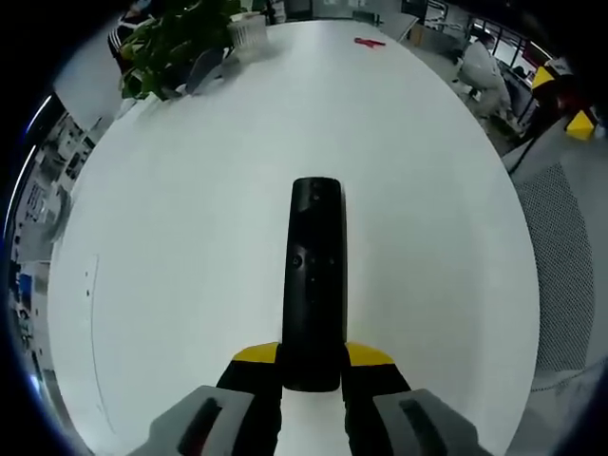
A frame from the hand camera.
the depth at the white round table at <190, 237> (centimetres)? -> 15.8 centimetres
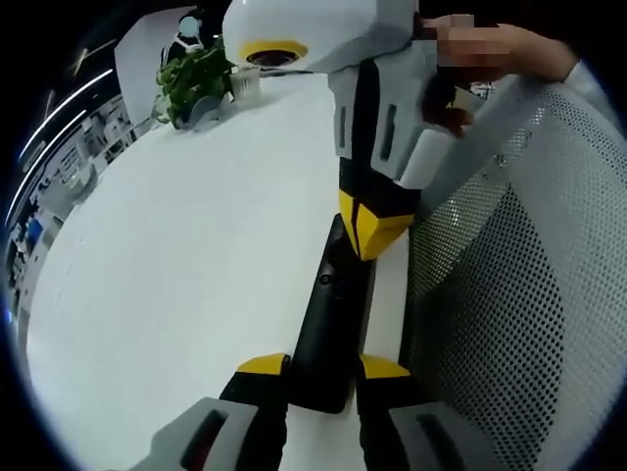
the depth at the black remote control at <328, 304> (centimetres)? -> 13.4 centimetres
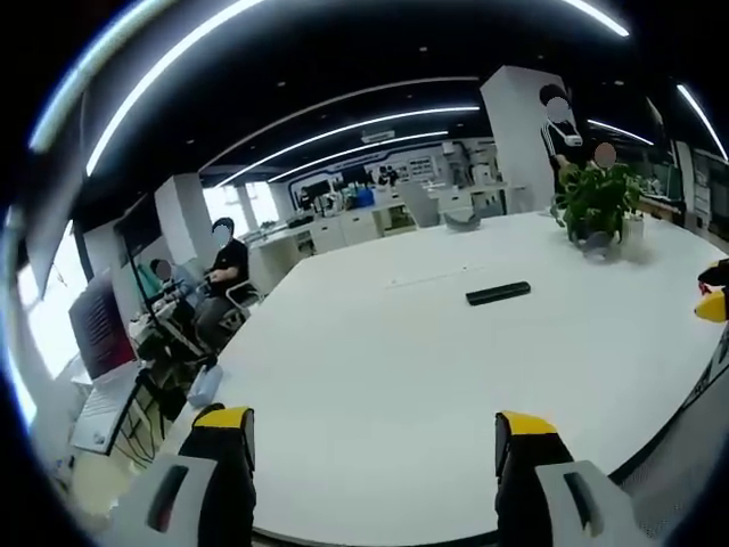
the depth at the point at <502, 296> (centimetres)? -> 46.1 centimetres
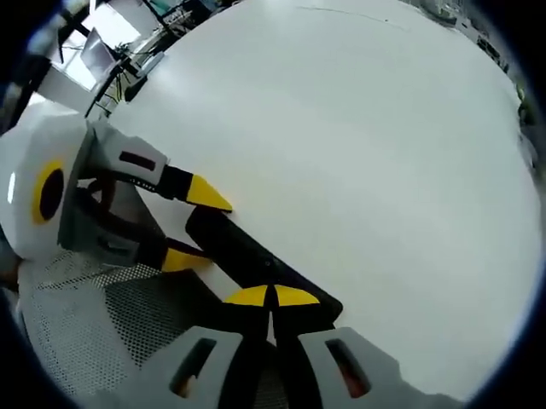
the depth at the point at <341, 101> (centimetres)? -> 15.4 centimetres
